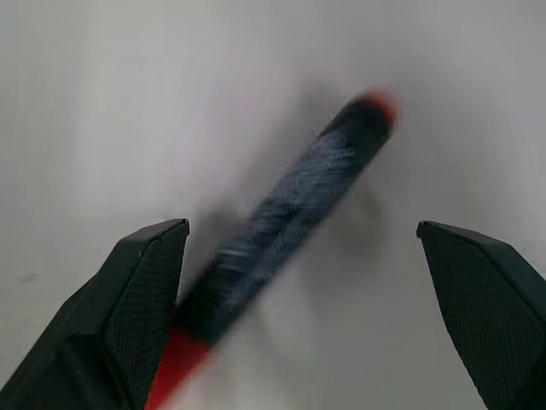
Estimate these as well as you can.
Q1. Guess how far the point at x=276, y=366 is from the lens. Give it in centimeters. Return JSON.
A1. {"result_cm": 10}

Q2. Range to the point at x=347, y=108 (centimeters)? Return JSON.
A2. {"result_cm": 11}

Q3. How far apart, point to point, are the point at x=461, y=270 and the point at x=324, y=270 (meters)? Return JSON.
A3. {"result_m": 0.04}

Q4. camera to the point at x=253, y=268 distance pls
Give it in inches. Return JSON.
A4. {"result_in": 4}

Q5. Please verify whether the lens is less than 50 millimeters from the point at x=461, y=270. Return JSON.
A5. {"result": false}

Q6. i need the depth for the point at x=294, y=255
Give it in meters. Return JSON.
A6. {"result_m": 0.11}

